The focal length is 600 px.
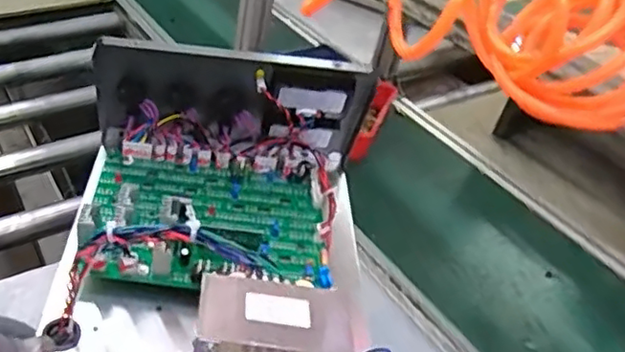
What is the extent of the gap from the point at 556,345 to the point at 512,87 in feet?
1.635

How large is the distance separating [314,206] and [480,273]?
438 mm

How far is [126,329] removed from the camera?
477 mm

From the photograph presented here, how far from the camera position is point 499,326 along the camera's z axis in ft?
2.871

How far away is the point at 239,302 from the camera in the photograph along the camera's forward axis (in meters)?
0.394

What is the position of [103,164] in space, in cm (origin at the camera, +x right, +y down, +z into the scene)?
(-20.6, -1.1, 56.5)

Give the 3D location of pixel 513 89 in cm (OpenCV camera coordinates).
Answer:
(14.1, -6.5, 48.1)

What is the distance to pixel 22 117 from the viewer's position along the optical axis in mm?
1039

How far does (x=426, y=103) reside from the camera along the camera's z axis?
4.395ft

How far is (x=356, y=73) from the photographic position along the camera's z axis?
1.822ft

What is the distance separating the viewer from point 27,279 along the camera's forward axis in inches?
29.57

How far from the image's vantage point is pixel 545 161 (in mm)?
1212

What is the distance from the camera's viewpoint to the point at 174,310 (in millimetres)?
476

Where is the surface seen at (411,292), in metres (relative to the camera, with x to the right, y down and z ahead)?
(0.128, 0.161, 0.909)

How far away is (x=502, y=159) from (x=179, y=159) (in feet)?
2.558

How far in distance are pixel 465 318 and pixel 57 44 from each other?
911 millimetres
